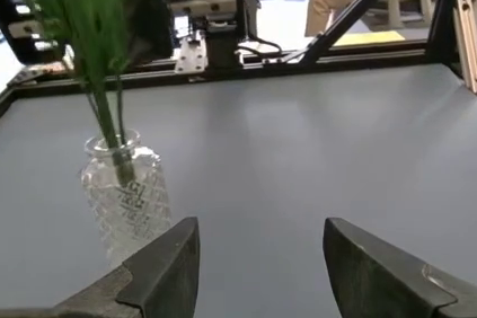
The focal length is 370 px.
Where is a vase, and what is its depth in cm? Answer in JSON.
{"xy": [123, 175], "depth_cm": 22.4}
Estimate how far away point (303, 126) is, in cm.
47.6
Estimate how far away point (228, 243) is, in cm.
33.1
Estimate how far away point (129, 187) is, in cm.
22.5
